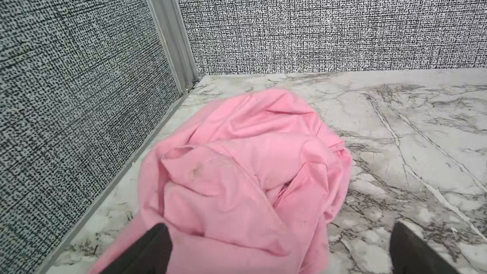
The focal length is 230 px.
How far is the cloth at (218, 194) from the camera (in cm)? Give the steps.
Physical size ≈ 16.9 cm
Edges: (140, 173), (326, 225)
Apparent size = sqrt((326 - 140)^2 + (225 - 173)^2) = 193 px
Depth = focal length * physical size / apparent size = 230 * 16.9 / 193 = 20.1 cm
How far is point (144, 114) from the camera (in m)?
0.424
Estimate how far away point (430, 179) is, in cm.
24.6
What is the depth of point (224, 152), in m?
0.201
